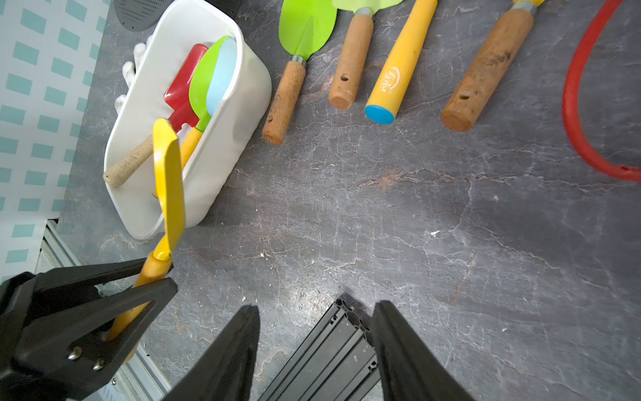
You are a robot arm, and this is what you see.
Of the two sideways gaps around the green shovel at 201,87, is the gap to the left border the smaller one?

yes

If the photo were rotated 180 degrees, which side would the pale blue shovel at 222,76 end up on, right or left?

right

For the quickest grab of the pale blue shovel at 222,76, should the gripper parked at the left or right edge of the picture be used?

left

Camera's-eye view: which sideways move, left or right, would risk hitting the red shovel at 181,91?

left

